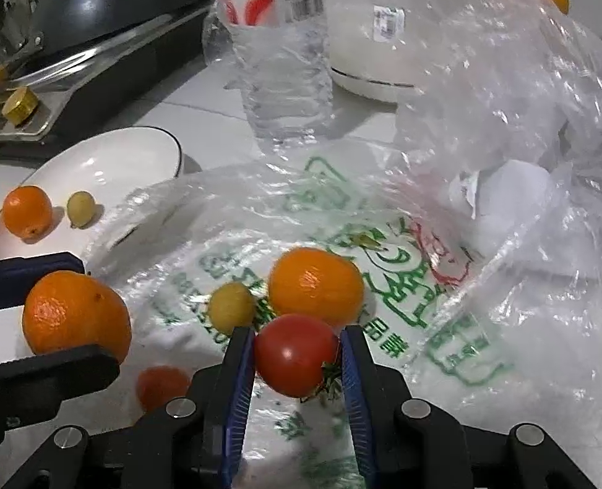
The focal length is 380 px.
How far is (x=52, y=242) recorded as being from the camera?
0.824ft

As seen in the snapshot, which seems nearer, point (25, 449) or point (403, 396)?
point (403, 396)

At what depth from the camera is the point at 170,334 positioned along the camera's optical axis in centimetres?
19.7

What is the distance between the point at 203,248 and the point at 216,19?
0.271m

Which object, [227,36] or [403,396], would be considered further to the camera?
[227,36]

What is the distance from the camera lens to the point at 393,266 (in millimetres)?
213

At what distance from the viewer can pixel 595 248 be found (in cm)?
14.0

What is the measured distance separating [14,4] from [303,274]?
115.6 centimetres

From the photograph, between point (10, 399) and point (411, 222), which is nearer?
point (10, 399)

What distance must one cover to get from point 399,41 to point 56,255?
30.7 cm

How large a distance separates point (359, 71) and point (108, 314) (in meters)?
0.286

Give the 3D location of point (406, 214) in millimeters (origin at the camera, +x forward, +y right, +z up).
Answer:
(204, 58, 16)

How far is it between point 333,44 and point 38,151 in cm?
34.2

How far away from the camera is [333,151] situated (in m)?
0.219

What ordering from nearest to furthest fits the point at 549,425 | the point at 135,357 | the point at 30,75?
the point at 549,425, the point at 135,357, the point at 30,75

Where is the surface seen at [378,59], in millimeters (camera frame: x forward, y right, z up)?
(299, 68, 161)

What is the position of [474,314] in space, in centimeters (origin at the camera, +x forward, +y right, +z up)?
(16.8, 8.4, -3.4)

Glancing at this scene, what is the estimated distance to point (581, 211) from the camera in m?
0.144

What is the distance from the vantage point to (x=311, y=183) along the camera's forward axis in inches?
9.03

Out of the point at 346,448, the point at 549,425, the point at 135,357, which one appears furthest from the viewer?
the point at 135,357

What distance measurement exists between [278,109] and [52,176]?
8.57 inches

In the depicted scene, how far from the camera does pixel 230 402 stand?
83mm

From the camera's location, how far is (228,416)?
0.258 ft
